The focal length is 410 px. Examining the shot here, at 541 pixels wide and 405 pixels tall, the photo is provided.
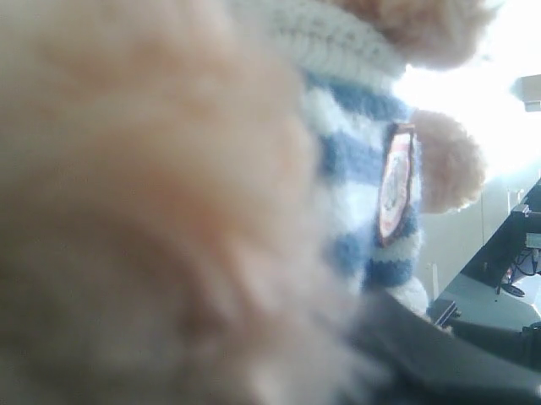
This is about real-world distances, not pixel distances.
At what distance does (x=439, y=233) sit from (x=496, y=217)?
342mm

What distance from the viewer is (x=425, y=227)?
0.556m

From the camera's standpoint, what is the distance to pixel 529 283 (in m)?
1.113

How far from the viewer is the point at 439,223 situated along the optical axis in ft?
1.974

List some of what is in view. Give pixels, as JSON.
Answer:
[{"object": "striped shirt", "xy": [355, 169]}]

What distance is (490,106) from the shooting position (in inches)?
32.87

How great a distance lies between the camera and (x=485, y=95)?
80.6 centimetres

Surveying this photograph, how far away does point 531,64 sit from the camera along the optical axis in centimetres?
122.5

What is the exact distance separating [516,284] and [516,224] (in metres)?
0.258

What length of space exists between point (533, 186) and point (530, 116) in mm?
205

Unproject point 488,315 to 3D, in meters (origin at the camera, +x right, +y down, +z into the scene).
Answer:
(0.531, 0.319, 1.018)

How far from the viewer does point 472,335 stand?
0.503 meters

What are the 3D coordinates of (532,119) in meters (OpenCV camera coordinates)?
(0.768, -0.188, 1.226)

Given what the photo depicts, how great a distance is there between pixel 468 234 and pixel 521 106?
1.912 feet

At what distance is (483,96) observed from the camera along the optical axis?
792mm

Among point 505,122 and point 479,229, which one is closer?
point 479,229

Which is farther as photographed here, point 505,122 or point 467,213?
point 505,122
